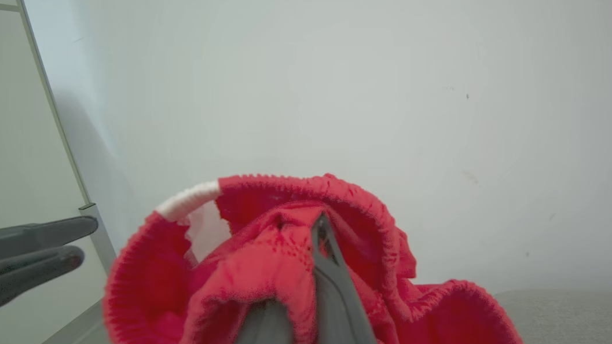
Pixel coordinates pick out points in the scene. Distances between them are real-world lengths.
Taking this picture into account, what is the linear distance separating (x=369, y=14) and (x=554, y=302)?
20.49 inches

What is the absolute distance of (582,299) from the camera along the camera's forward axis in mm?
333

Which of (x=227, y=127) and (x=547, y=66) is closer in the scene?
(x=547, y=66)

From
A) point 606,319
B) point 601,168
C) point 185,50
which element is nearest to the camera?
point 606,319

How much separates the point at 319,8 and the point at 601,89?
1.513 ft

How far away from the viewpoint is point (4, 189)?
0.536 metres

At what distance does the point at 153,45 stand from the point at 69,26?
0.251 metres

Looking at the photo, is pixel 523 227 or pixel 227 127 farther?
pixel 227 127

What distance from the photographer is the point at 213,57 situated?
601 mm

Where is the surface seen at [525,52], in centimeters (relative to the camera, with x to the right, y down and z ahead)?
(35.0, -19.1, 45.6)

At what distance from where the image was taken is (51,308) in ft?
2.174

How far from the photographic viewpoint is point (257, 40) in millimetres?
567

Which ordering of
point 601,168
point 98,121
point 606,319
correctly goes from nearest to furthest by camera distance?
point 606,319, point 601,168, point 98,121

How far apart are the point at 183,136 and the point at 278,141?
22.6cm

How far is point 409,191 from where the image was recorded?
1.935 feet

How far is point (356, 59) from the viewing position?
1.754ft

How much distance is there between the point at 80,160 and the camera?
0.794 metres

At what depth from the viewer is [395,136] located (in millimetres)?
562

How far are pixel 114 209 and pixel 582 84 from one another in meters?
1.117

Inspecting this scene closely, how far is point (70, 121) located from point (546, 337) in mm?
1061

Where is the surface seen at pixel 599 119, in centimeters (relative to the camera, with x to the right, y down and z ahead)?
(44.6, -8.2, 41.3)

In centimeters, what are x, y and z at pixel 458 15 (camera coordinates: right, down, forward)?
(25.0, -25.6, 48.0)

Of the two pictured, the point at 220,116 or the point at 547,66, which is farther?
the point at 220,116
